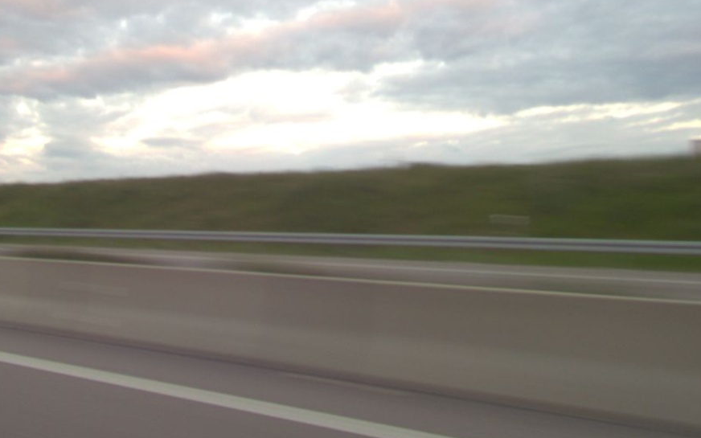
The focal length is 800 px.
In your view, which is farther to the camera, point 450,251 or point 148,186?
point 148,186

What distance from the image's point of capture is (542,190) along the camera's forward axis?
1216 inches

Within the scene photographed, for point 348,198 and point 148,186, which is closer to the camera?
point 348,198

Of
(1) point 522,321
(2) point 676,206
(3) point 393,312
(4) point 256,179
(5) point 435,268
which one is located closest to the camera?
(1) point 522,321

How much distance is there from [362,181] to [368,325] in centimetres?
2881

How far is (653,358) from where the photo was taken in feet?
19.3

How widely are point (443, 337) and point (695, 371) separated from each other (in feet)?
5.50

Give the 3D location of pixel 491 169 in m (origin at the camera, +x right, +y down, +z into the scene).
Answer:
(5.41, -1.94, 33.80)

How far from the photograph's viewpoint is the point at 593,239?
2801 cm

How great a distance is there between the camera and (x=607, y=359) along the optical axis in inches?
236

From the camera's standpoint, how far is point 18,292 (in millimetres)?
9245

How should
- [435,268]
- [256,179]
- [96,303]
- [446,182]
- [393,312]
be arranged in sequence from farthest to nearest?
[256,179]
[446,182]
[435,268]
[96,303]
[393,312]

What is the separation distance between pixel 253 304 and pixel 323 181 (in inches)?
1138

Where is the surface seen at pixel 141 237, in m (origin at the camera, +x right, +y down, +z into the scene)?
(-8.66, 0.78, 32.48)

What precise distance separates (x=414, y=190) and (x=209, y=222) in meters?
9.43

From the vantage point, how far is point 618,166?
31.0m

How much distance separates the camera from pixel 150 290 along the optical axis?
26.7 ft

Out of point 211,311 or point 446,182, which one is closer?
point 211,311

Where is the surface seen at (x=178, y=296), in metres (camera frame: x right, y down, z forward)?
(-1.73, 0.76, 7.98)

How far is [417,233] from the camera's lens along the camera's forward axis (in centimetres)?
3112

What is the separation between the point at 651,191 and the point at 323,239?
1131 cm

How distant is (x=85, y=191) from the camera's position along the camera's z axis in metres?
44.0

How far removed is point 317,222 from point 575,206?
973 centimetres
